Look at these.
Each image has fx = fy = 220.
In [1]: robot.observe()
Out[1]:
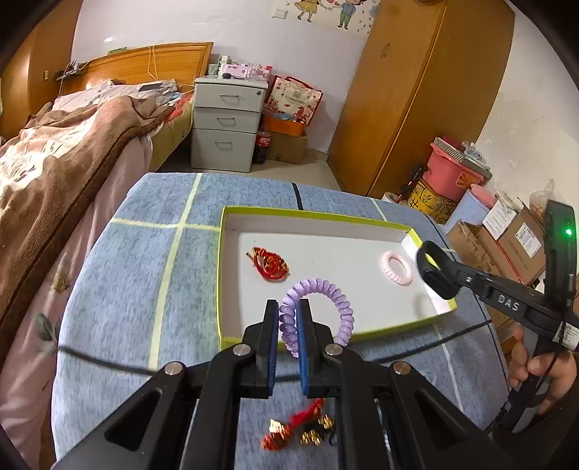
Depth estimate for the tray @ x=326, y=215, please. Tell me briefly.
I'd estimate 27.1 cm.

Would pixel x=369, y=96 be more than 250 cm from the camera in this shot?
no

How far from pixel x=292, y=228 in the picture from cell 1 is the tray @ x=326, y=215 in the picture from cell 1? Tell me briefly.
About 4.4 cm, straight-line.

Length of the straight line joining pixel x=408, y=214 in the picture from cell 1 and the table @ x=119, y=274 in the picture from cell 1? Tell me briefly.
It comes to 48.4 cm.

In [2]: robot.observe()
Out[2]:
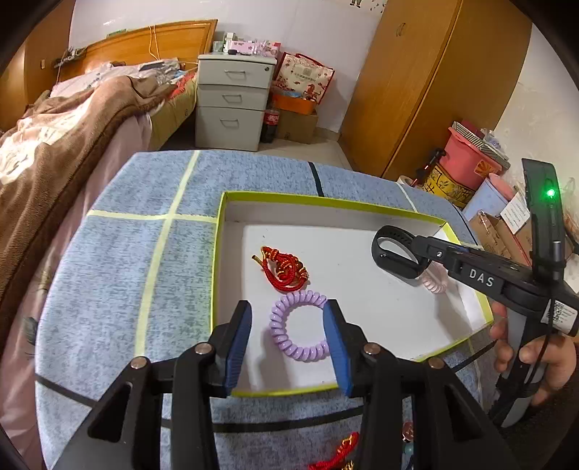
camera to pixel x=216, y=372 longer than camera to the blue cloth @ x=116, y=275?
no

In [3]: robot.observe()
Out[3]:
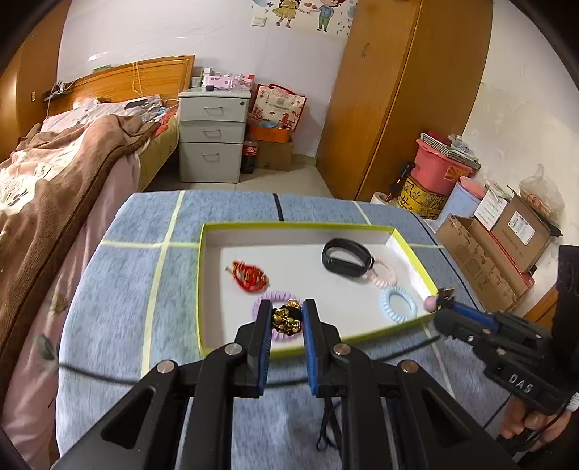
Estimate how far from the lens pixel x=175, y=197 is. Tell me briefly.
That's 31.6 cm.

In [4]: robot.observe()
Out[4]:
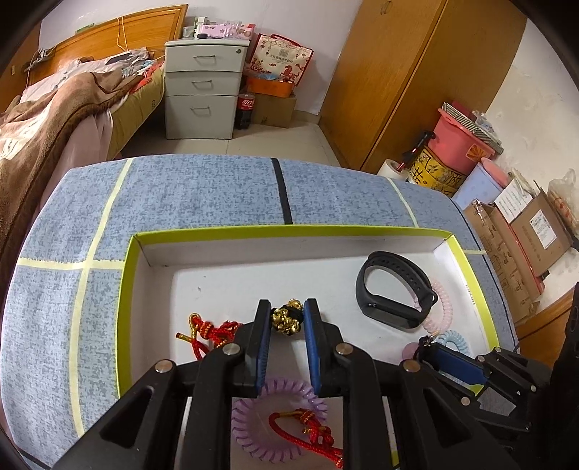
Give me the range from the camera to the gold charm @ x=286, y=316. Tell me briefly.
Somewhere near 12.3 cm.

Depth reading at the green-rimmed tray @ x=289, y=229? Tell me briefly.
It's roughly 13.5 cm from the lens.

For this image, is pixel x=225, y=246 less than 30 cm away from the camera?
yes

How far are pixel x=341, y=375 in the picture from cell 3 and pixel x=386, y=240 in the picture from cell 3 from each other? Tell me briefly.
Around 30.4 cm, point to point.

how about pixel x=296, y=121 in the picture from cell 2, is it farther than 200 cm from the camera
no

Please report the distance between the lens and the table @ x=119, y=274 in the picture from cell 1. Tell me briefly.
Roughly 17.6 cm.

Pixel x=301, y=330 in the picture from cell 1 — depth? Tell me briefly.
9.1 cm from the camera.

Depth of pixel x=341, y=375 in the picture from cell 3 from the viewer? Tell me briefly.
Around 6.8 cm.

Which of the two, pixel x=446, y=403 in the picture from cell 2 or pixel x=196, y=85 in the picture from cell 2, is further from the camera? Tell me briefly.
Pixel x=196, y=85 in the picture from cell 2, by depth.

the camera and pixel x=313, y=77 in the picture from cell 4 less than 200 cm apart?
yes

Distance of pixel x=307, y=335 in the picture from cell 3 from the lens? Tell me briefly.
That's 8.8 cm.

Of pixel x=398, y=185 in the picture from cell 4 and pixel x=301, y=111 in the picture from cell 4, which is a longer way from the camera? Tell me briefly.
My answer is pixel x=301, y=111 in the picture from cell 4.

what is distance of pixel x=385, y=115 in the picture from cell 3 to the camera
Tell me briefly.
About 82.1 cm from the camera.

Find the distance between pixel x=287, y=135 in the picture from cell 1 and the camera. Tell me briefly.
The camera is 138.9 cm from pixel x=287, y=135 in the picture from cell 1.

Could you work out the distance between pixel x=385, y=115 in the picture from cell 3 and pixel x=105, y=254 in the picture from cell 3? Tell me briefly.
Around 110.9 cm.

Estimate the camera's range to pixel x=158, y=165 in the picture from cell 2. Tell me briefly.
Somewhere near 22.6 cm.

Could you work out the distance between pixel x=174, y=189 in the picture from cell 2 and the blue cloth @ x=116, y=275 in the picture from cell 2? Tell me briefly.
I get 11.1 cm.

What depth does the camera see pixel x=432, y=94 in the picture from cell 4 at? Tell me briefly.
About 60.9 cm.

